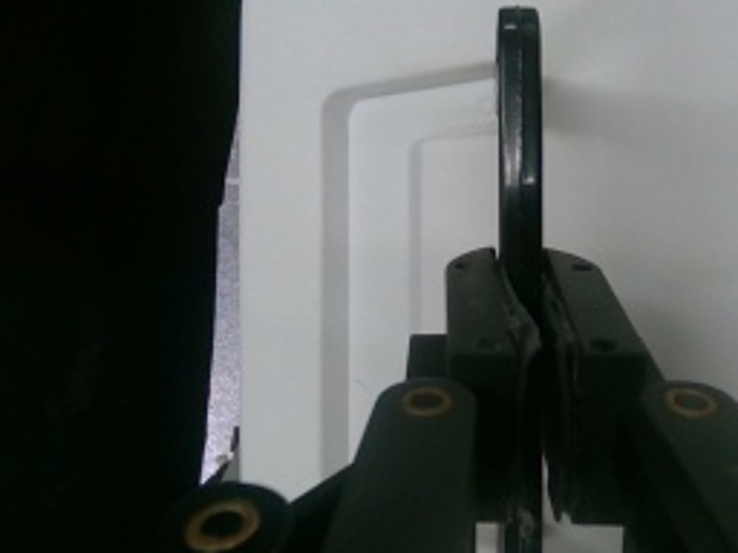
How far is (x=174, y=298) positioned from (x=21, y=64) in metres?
0.445

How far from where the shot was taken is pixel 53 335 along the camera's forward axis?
1.087m

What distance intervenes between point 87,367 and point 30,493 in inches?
8.34

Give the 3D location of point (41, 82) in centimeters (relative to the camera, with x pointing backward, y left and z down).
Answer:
(-101.2, 48.3, -29.3)

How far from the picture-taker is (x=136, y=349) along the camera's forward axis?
1.184 meters

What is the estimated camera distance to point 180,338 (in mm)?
1238

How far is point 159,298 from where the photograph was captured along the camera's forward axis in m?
1.201

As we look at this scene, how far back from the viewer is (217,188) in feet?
4.068

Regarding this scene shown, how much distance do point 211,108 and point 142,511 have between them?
2.459ft

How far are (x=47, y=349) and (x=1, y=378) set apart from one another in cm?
7.2

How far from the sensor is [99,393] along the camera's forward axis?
1.149 metres

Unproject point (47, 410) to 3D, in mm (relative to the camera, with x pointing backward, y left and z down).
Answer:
(-1099, 510, 216)

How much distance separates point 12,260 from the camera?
103.4 cm

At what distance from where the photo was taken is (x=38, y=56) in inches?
39.49

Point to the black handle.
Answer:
(517,136)
